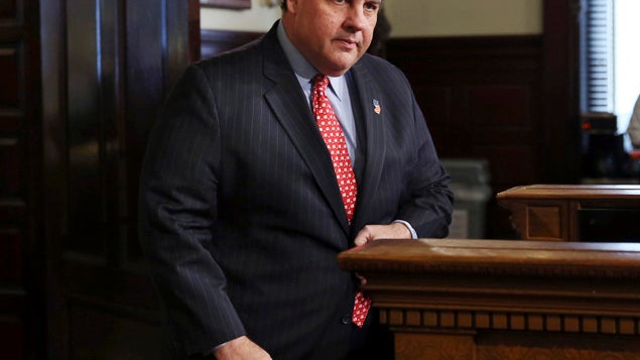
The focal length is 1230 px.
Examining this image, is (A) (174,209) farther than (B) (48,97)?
No

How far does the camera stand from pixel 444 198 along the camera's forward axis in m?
2.40

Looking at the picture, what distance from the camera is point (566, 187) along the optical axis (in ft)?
8.47

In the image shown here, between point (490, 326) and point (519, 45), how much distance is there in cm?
669

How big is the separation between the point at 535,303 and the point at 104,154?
296 cm

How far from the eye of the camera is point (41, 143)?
4.84m

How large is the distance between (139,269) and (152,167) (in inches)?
85.1

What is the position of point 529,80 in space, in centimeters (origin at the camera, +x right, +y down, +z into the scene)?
(140, -67, 822)

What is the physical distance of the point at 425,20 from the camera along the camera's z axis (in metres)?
8.39

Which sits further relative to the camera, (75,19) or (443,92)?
(443,92)

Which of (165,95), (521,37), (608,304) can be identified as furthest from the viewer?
(521,37)

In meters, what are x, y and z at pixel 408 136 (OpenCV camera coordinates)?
(0.17, -0.08, 2.37)

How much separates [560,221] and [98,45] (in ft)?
7.82

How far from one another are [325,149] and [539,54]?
20.4 feet

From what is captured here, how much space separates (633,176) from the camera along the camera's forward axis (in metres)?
7.74

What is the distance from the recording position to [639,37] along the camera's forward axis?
8094 mm

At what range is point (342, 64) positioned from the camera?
2.16 m

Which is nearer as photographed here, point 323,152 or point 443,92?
point 323,152

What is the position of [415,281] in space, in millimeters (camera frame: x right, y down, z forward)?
(134, 143, 1730)

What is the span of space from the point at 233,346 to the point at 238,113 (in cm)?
41

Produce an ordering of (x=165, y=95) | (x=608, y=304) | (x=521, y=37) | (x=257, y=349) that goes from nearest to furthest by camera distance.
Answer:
1. (x=608, y=304)
2. (x=257, y=349)
3. (x=165, y=95)
4. (x=521, y=37)

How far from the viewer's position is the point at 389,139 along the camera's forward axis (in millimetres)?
2312

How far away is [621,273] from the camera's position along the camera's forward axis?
5.25 ft
